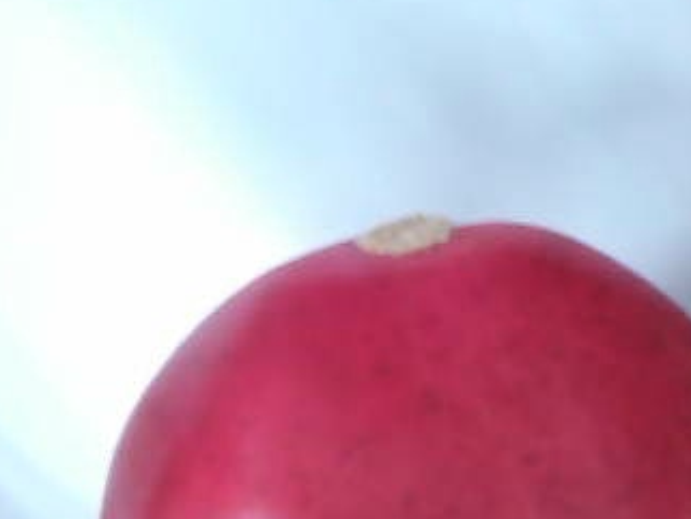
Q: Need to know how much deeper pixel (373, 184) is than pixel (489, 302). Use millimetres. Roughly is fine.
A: 97
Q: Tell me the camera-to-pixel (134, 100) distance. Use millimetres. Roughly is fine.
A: 196
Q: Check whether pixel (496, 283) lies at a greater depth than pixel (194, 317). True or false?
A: False
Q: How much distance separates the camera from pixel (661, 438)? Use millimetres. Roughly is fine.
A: 83
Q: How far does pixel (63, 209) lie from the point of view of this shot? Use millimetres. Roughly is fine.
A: 202
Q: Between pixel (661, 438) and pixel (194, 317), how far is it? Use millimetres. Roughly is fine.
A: 128
